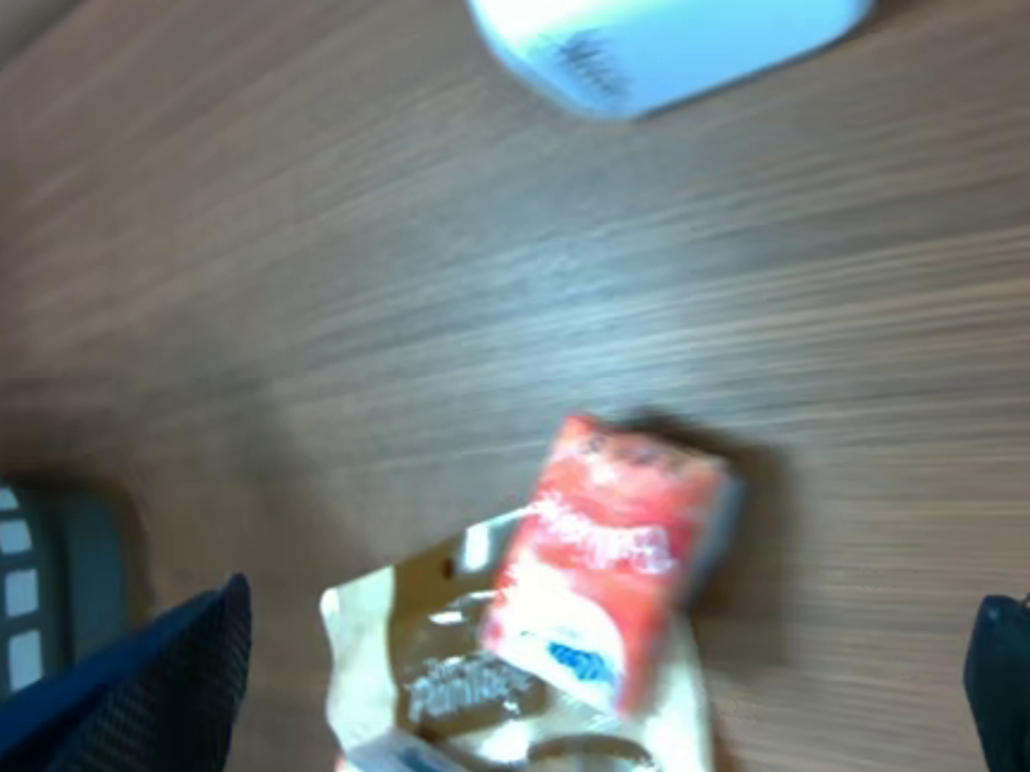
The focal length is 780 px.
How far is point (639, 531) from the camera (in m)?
0.20
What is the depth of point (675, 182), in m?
0.24
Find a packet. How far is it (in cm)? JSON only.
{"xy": [622, 536], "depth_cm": 20.4}
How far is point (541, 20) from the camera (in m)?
0.19
